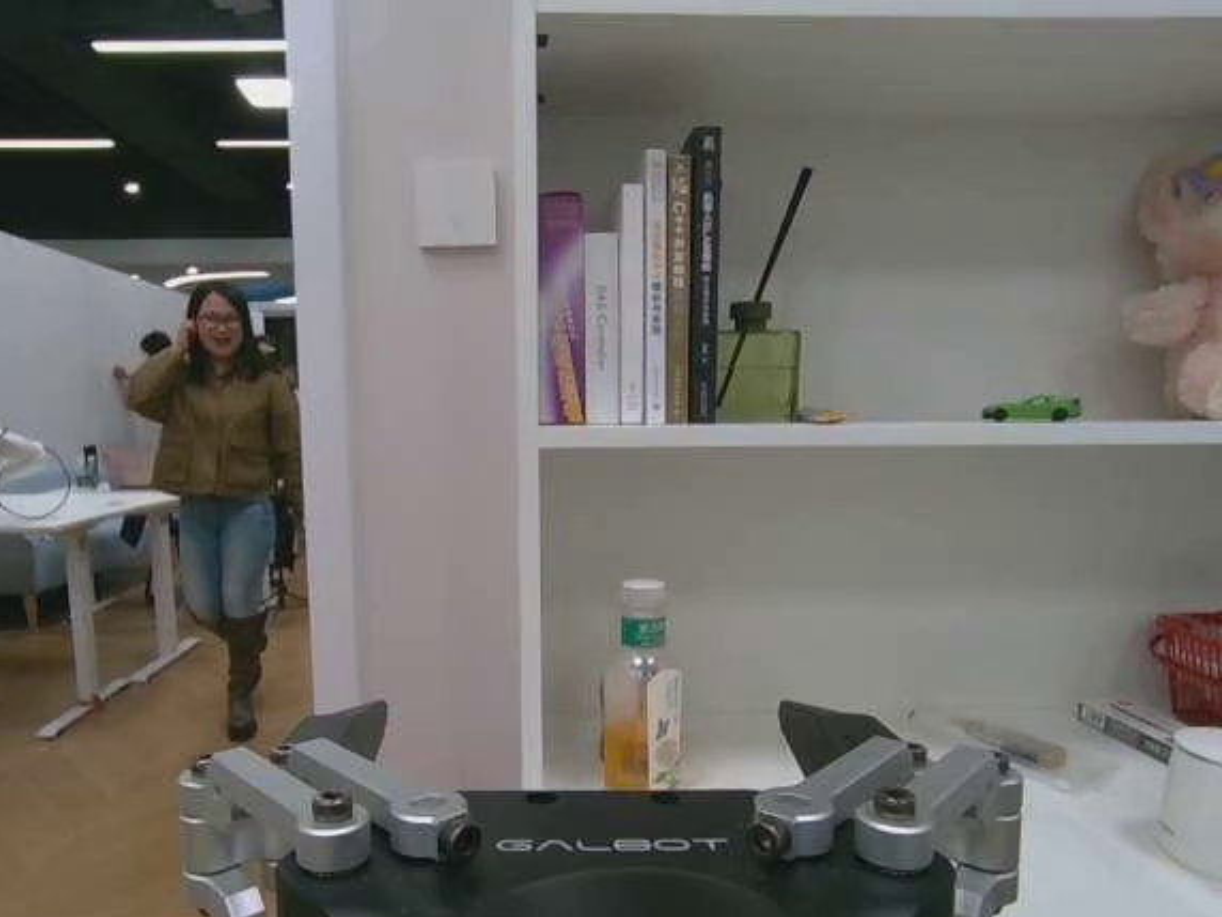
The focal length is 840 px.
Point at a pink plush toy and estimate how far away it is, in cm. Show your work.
Pixel: (1176, 319)
Endpoints: (1172, 159), (1172, 407)
Size in the image = 407 − 159 = 248 px
Physical size ≈ 26.4 cm
Depth = focal length × physical size / size in the image = 840 × 26.4 / 248 = 89.4 cm
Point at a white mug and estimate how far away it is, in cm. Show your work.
Pixel: (1191, 811)
Endpoints: (1189, 727), (1189, 866)
Size in the image = 866 − 727 = 139 px
Physical size ≈ 10.7 cm
Depth = focal length × physical size / size in the image = 840 × 10.7 / 139 = 64.7 cm
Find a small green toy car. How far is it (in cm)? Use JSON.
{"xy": [1039, 407], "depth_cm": 77.7}
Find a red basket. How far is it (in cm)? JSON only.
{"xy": [1186, 646], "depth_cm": 91.3}
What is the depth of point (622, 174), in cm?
90.1
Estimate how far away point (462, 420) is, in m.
0.947
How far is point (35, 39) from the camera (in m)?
5.211
